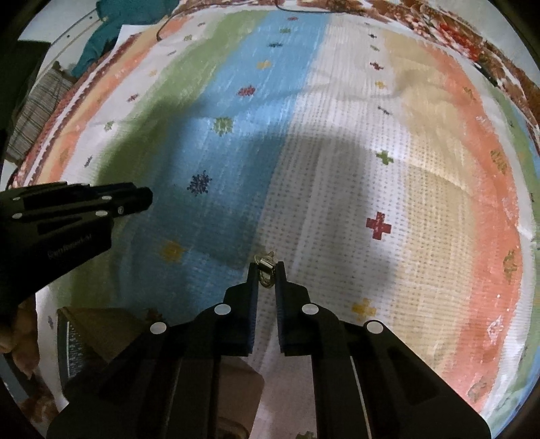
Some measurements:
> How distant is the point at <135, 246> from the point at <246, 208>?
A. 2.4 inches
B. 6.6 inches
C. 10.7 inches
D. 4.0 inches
D
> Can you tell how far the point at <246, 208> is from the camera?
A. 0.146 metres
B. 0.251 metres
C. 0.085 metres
A
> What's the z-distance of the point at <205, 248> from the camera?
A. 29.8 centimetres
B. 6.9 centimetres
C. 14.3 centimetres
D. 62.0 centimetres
C
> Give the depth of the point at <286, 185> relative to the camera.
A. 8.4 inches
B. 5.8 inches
B
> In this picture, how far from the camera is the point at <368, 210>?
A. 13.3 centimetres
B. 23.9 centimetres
A
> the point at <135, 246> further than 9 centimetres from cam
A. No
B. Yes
B
